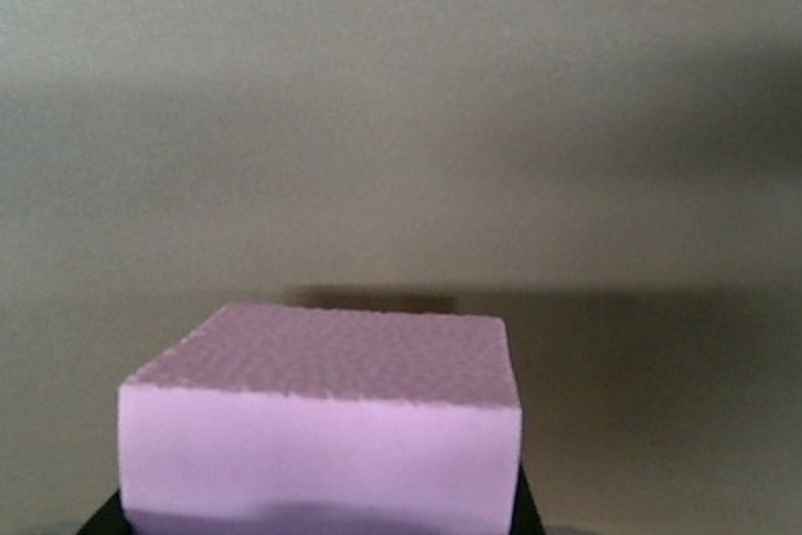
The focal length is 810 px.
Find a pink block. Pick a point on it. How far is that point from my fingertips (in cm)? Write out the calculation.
Where the fingertips would meet: at (333, 505), depth ≈ 16.4 cm
Pink block: at (320, 460), depth ≈ 11.3 cm
Forward = object depth - fingertip depth = 11.3 - 16.4 = -5.1 cm
Right of the fingertips ≈ 0.1 cm
Down from the fingertips ≈ -2.6 cm
Straight-line distance = √(forward² + right² + down²) = √((-5.1)² + 0.1² + (-2.6)²) = 5.7 cm
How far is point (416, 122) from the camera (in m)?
0.18
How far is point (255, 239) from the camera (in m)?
0.19
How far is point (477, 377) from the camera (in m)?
0.12
